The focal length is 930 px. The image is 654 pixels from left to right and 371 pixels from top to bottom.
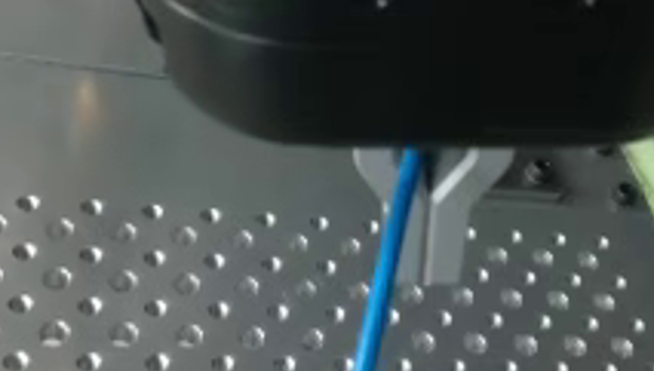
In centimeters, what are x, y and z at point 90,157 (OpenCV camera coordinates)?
(-8.3, -1.0, 33.0)

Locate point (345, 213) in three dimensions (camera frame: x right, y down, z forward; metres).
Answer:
(0.007, 0.010, 0.346)

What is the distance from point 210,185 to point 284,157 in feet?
0.11

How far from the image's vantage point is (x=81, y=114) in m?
0.34

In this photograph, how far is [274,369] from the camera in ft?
0.96

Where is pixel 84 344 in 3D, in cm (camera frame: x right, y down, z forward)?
(-7.3, 4.8, 28.0)

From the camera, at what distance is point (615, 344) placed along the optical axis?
34.2 cm

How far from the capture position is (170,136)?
34.7cm

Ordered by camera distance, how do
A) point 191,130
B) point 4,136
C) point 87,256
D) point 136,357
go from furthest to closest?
point 191,130, point 4,136, point 87,256, point 136,357

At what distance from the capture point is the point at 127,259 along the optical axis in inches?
12.00

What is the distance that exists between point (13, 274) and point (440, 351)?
0.460 feet

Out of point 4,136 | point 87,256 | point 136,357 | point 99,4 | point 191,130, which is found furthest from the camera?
point 99,4

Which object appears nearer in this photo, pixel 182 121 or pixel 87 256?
pixel 87 256

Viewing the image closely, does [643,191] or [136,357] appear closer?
[136,357]

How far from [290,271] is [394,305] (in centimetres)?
3.8

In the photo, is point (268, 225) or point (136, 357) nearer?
point (136, 357)

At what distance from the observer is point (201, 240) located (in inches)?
12.53

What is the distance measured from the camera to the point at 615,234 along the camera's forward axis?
0.38 metres

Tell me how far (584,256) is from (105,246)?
0.18m

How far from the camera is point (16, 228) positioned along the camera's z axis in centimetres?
30.1

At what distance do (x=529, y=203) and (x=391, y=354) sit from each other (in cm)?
10.4

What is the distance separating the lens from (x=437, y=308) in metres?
0.33

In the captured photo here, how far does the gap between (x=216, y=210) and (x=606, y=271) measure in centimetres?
15.5
